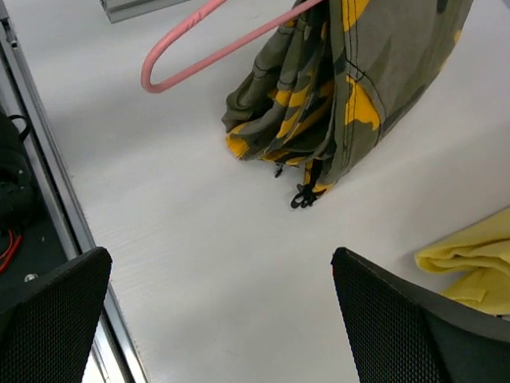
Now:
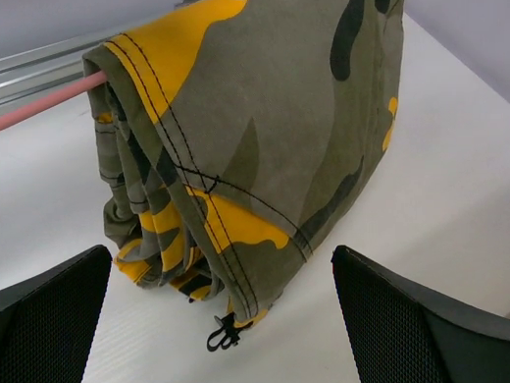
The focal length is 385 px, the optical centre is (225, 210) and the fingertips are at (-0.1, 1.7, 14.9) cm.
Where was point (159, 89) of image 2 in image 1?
[354, 9]
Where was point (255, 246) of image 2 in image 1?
[364, 124]
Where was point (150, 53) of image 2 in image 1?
out of view
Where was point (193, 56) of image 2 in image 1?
out of view
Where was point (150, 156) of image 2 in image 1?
[335, 52]
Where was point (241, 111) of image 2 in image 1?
[387, 29]
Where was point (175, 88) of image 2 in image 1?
[361, 9]
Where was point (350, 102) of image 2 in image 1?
[439, 31]
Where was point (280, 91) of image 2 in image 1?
[409, 18]
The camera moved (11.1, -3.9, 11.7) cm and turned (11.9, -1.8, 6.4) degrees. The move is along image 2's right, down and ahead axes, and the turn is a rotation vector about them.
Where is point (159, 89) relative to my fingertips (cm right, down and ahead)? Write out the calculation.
Same point in image 1: (354, 9)
Lens distortion: small
Without the rotation = (354, 9) rotated by (-11.9, 1.8, -6.4) degrees = (339, 88)
Disparity in x = 339 − 159 = 180 px
Pixels from centre = 339 − 225 = 114 px
Depth = (focal length × move right − pixels from centre × move ahead) / disparity = (385 × 11.1 − 114 × 11.7) / 180 = (4273.5 − 1333.8) / 180 = 2939.7 / 180 = 16.3 cm
Right of the camera = (x − centre x) × depth / focal length = (159 − 225) × 16.3 / 385 = -2.8 cm
Down from the camera = (y − centre y) × depth / focal length = (89 − 210) × 16.3 / 385 = -5.1 cm
Offset = (right, down, depth) − fingertips = (-2.8, -5.1, 16.3) − (-0.1, 1.7, 14.9) = (-2.7, -6.8, 1.4) cm
Between the fingers? no
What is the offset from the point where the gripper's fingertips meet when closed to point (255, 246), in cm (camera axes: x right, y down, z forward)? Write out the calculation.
Same point in image 1: (364, 124)
Lens distortion: small
Without the rotation = (364, 124) rotated by (-11.9, 1.8, -6.4) degrees = (368, 189)
Disparity in x = 368 − 255 = 113 px
Pixels from centre = 368 − 225 = 143 px
Depth = (focal length × move right − pixels from centre × move ahead) / disparity = (385 × 11.1 − 143 × 11.7) / 113 = (4273.5 − 1673.1) / 113 = 2600.4 / 113 = 23.0 cm
Right of the camera = (x − centre x) × depth / focal length = (255 − 225) × 23.0 / 385 = 1.8 cm
Down from the camera = (y − centre y) × depth / focal length = (246 − 210) × 23.0 / 385 = 2.2 cm
Offset = (right, down, depth) − fingertips = (1.8, 2.2, 23.0) − (-0.1, 1.7, 14.9) = (1.9, 0.5, 8.1) cm
Between the fingers? no
